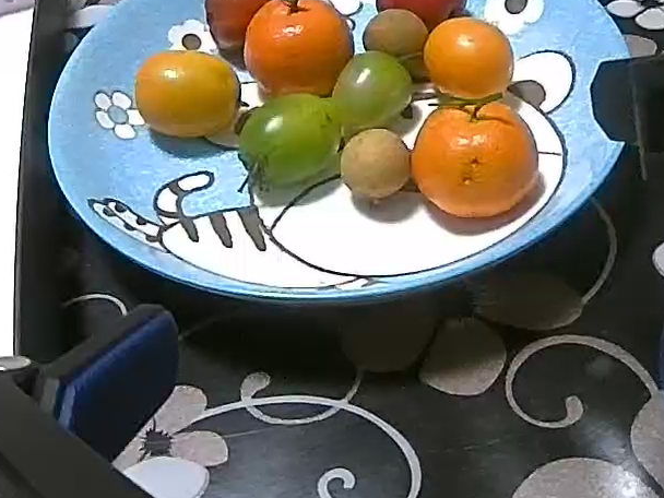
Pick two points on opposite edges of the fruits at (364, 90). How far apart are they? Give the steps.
Physical size ≈ 3.0 cm
Edges: (331, 98), (412, 81)
Size in pixels = sqrt((412 - 331)^2 + (98 - 81)^2) = 83 px
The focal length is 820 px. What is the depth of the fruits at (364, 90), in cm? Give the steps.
Distance from the camera = focal length * physical size / size in pixels = 820 * 3.0 / 83 = 29.6 cm
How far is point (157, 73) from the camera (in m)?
0.28
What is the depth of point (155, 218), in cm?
25.8
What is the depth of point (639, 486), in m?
0.20
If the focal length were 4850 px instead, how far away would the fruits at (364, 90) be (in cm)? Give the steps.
Distance from the camera = focal length * physical size / size in pixels = 4850 * 3.0 / 83 = 175.3 cm
